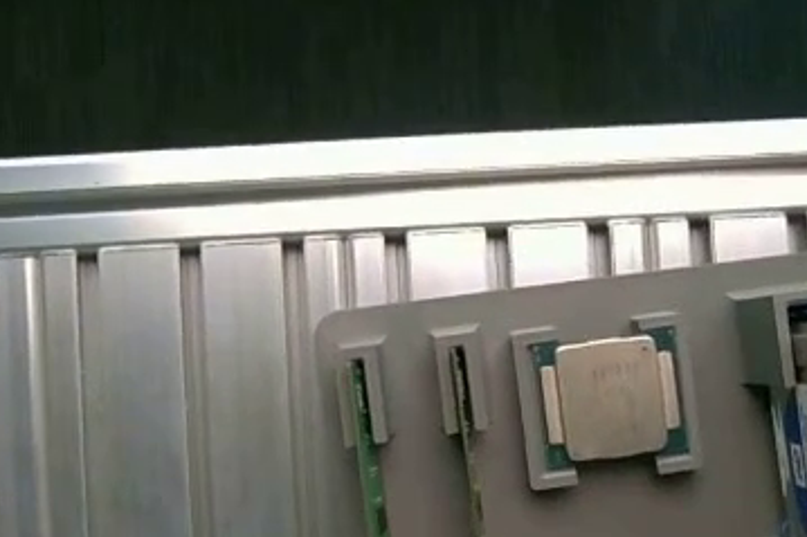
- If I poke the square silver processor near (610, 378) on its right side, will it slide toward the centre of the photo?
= yes
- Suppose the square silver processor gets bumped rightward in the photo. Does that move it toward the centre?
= no
